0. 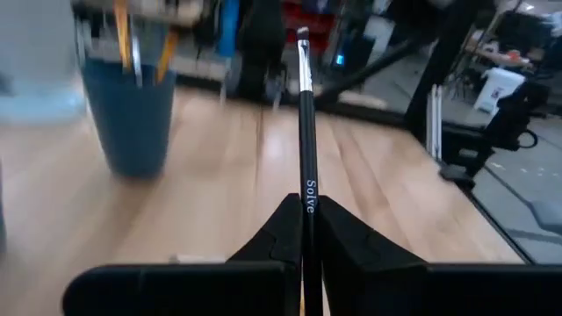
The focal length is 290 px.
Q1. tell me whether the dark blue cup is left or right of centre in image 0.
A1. left

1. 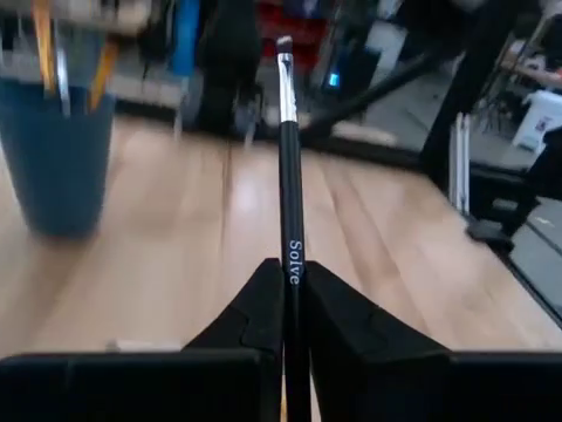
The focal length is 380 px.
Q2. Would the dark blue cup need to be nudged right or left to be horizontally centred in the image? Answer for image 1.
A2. right

